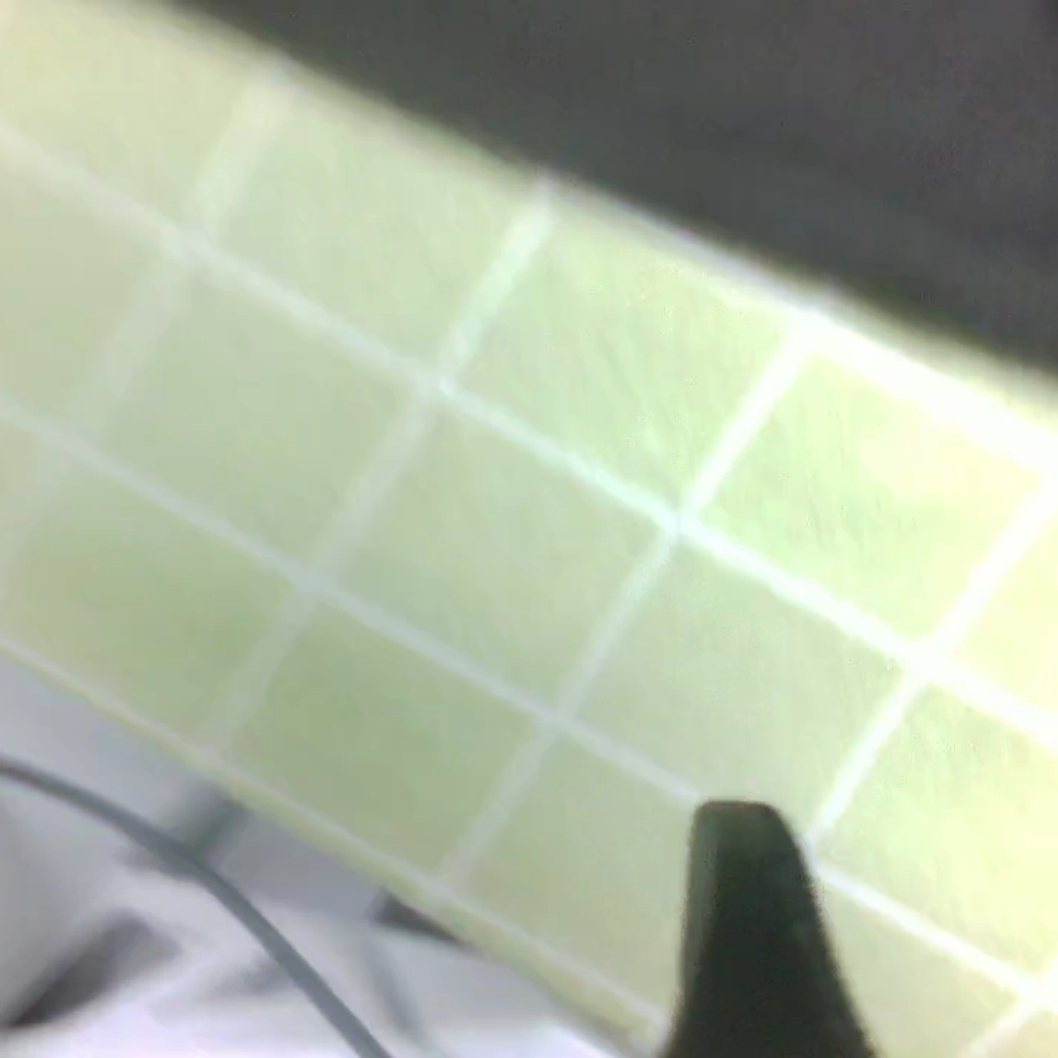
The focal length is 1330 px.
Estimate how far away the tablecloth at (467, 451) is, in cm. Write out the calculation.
Actual span ≈ 12.5 cm
Edge pixels: (332, 849), (558, 184)
Span in pixels = √((558 − 332)² + (849 − 184)²) = 702 px
Depth = focal length × actual span ÷ span in pixels = 1330 × 12.5 ÷ 702 = 23.7 cm
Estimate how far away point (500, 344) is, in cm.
22.9
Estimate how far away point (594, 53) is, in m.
0.219
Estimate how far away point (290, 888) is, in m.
0.252
